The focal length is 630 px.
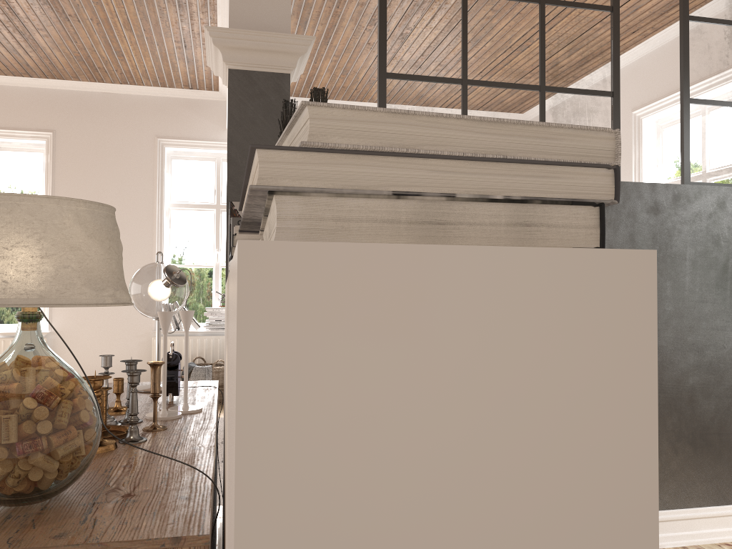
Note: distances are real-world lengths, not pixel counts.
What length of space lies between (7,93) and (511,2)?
5.30 meters

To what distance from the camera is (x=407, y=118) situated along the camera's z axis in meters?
0.34

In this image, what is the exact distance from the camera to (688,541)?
2.67 metres

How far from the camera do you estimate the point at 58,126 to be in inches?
242

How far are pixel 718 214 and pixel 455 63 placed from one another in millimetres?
1328

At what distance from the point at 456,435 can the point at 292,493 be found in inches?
3.4

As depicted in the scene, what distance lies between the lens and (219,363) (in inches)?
243

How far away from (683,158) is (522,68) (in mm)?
855

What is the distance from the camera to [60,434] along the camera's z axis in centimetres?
87

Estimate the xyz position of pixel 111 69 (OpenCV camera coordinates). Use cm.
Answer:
(-234, -188, 582)

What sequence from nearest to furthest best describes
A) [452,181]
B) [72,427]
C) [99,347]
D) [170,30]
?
[452,181], [72,427], [170,30], [99,347]

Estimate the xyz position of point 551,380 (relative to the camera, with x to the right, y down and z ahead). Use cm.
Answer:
(10, 6, 33)

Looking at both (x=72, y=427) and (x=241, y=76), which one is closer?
(x=72, y=427)

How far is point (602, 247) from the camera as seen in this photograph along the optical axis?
0.36 metres

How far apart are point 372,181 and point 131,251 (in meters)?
6.38

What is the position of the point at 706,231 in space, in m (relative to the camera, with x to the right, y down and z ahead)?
(1.48, -0.18, 2.76)

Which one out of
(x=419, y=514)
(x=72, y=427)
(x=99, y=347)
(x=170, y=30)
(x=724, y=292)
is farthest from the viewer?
(x=99, y=347)

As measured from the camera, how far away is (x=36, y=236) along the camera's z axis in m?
0.84

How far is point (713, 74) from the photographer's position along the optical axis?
2.91 meters

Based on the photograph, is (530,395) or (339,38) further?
(339,38)

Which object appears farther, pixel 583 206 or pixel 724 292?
pixel 724 292

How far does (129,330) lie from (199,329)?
0.68m

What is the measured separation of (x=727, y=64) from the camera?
9.60ft
